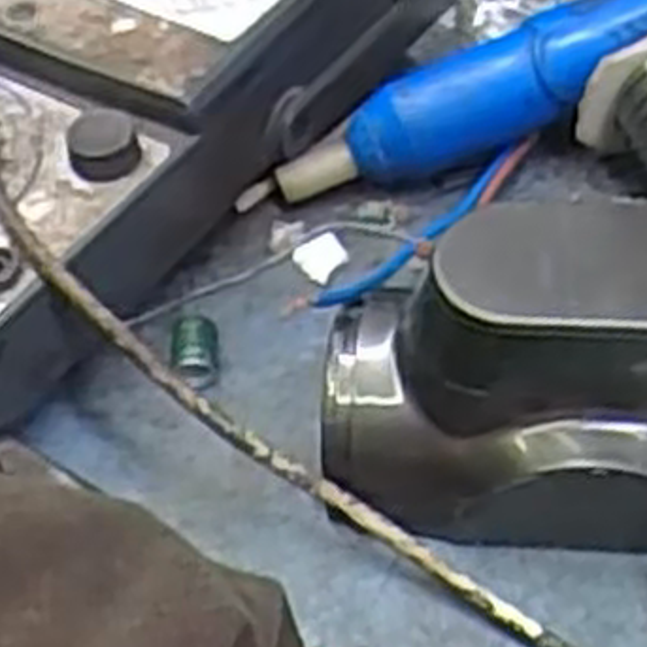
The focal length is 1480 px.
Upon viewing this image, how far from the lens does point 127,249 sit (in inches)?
13.58

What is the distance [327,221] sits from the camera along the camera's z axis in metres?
0.379

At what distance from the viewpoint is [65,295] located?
320 millimetres

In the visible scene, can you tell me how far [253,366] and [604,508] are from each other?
0.312 feet

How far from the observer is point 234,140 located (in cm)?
36.2

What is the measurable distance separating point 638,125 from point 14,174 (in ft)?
0.479

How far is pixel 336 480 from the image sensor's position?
0.312 m

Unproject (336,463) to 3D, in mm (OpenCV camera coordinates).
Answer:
(3, 30, 314)

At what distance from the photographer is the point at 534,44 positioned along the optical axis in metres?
0.368

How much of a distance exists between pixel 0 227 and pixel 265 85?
74 millimetres

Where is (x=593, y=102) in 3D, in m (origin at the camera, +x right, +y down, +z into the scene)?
(0.066, -0.054, 0.362)

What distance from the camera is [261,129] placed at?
0.370 m

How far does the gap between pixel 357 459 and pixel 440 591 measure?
1.31 inches

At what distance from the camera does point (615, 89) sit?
0.358m

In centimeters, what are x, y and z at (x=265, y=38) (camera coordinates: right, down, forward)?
(-1.3, -6.7, 36.2)

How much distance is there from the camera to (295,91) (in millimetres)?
374
